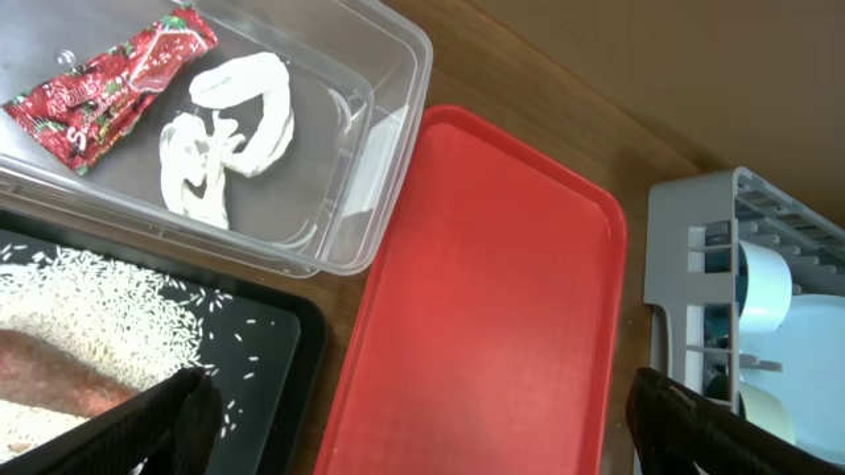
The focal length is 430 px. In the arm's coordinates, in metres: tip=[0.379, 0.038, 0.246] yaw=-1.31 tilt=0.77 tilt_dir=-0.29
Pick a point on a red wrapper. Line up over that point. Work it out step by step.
Red wrapper: at (81, 111)
Going straight down, the gripper lands at: (265, 337)
Error right in the picture ≈ -0.126 m
Error up in the picture ≈ 0.144 m
Picture right, in the arm's axes = (cos(yaw), sin(yaw)) = (cos(-1.31), sin(-1.31)) = (0.258, -0.966)
Picture up, in the arm's axes = (-sin(yaw), cos(yaw)) = (0.966, 0.258)
Move = error right × picture right + error up × picture up = -0.126 × (0.258, -0.966) + 0.144 × (0.966, 0.258) = (0.107, 0.159) m
Target = tip + move = (0.379, 0.038) + (0.107, 0.159) = (0.486, 0.197) m
Length of the move = √(0.107² + 0.159²) = 0.192 m
Lined up before the move (within 0.02 m)? 0.192 ≥ 0.02, so no
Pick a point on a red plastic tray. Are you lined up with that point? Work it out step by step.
Red plastic tray: at (473, 388)
Going straight down, the gripper lands at: (265, 337)
Error right in the picture ≈ 0.187 m
Error up in the picture ≈ -0.050 m
Picture right, in the arm's axes = (cos(yaw), sin(yaw)) = (cos(-1.31), sin(-1.31)) = (0.258, -0.966)
Picture up, in the arm's axes = (-sin(yaw), cos(yaw)) = (0.966, 0.258)
Move = error right × picture right + error up × picture up = 0.187 × (0.258, -0.966) + (-0.050) × (0.966, 0.258) = (0.000, -0.194) m
Target = tip + move = (0.379, 0.038) + (0.000, -0.194) = (0.379, -0.156) m
Length of the move = √(0.000² + (-0.194)²) = 0.194 m
Lined up (within 0.02 m)? 0.194 ≥ 0.02, so no
